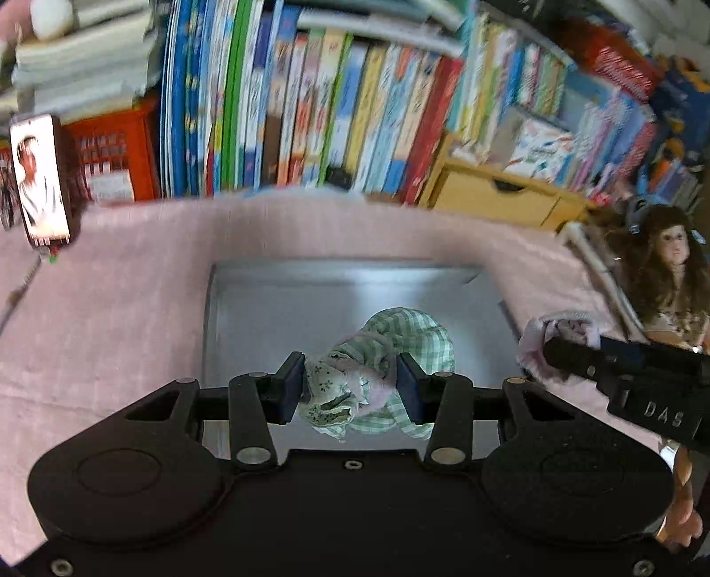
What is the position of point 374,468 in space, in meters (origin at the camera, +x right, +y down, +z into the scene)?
(0.004, 0.037, 0.057)

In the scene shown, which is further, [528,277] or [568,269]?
[568,269]

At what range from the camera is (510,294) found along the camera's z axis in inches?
15.63

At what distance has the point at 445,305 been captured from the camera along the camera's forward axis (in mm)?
353

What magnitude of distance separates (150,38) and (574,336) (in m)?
0.454

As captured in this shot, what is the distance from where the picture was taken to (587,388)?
0.320 m

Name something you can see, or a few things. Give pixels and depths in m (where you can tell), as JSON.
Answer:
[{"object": "phone", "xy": [40, 182]}, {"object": "wooden drawer box", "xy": [497, 195], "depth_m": 0.466}, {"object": "shiny metal tray", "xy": [275, 311], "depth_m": 0.301}, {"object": "pink fluffy cover", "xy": [111, 311], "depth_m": 0.255}, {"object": "doll", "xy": [670, 275]}, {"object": "red crate", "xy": [116, 151], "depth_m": 0.293}]

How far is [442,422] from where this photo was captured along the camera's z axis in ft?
0.238

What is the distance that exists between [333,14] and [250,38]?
3.80 inches

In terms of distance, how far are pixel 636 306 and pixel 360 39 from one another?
55.5 centimetres

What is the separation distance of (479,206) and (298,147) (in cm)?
28.1

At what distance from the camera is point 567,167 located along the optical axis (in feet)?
1.532

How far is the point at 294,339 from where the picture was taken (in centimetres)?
28.6

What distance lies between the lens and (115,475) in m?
0.043

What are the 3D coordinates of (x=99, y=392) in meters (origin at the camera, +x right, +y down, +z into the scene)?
(-0.211, 0.094, 0.204)

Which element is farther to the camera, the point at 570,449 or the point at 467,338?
the point at 467,338

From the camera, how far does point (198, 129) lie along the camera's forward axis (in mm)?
329
